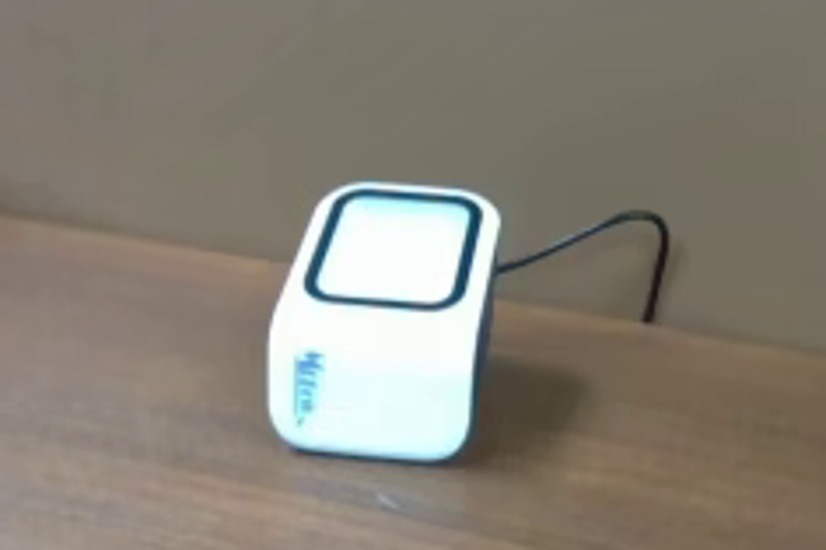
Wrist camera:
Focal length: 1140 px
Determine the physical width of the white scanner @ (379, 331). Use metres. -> 0.091 m.
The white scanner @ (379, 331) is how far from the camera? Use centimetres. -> 48.2 cm.
